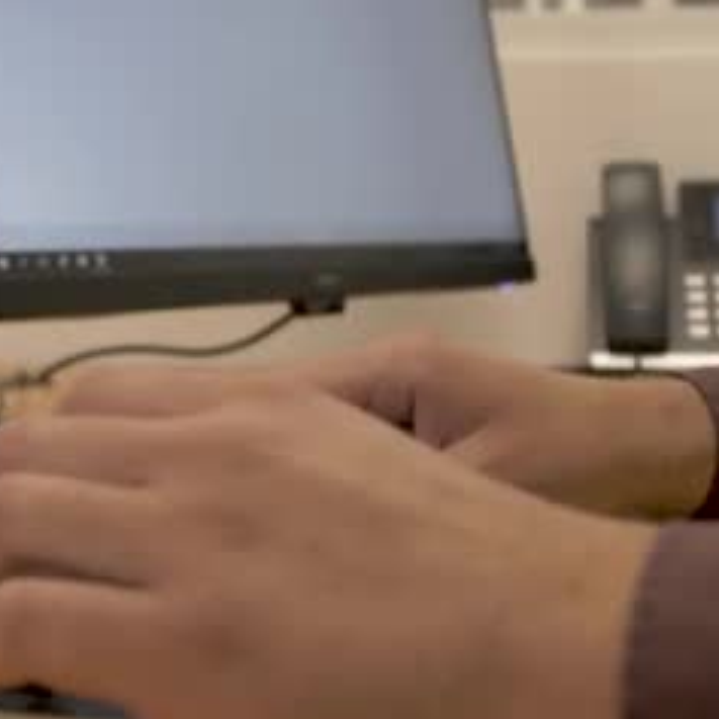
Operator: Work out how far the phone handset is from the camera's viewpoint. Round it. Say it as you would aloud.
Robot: one hundred fifty-five centimetres
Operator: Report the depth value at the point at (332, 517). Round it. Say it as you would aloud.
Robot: seventy-one centimetres
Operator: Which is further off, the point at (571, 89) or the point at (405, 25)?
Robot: the point at (571, 89)
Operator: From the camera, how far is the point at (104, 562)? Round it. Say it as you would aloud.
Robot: seventy-two centimetres
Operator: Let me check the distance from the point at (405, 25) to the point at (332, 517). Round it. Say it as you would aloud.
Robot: seventy-four centimetres
